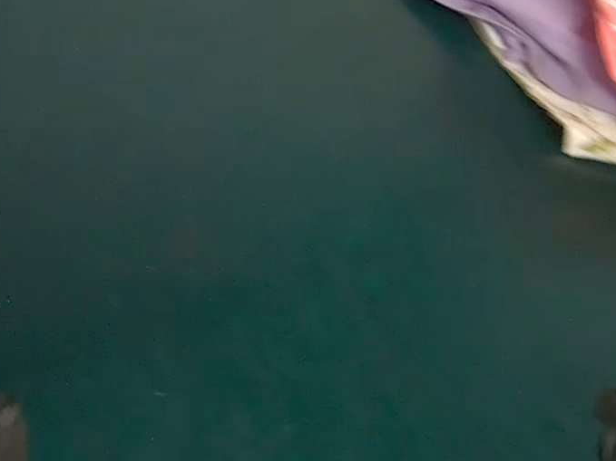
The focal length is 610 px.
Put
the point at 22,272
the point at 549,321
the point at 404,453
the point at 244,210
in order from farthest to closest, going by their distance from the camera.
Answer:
the point at 549,321, the point at 244,210, the point at 404,453, the point at 22,272

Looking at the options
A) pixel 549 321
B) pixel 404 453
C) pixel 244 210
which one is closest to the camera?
pixel 404 453

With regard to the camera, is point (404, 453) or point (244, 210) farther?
point (244, 210)

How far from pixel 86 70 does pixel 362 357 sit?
213 millimetres

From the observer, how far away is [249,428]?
0.983ft

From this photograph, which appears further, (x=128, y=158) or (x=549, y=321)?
(x=549, y=321)

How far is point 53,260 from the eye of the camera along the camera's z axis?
0.298 m

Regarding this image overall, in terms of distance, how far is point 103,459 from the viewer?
27.6 centimetres

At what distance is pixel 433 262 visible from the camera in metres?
0.368

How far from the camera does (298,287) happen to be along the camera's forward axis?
335 mm

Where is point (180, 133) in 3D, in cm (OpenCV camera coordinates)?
(-7.3, -5.3, 34.6)

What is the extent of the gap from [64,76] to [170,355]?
0.157m

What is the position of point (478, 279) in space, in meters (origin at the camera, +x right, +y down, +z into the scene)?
(0.101, 0.024, 0.374)

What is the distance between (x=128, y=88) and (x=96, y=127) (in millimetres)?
31

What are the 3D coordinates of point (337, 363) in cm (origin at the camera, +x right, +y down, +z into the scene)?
(1.5, 5.9, 32.5)

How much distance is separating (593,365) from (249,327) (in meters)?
0.205

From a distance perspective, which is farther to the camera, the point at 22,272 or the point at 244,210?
the point at 244,210

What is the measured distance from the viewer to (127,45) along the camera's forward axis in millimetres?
358

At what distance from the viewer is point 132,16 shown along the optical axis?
36.7 cm

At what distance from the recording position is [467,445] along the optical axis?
0.332m

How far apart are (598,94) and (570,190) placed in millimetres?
68

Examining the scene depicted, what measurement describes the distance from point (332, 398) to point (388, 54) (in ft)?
0.741

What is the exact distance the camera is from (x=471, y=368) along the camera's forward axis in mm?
348
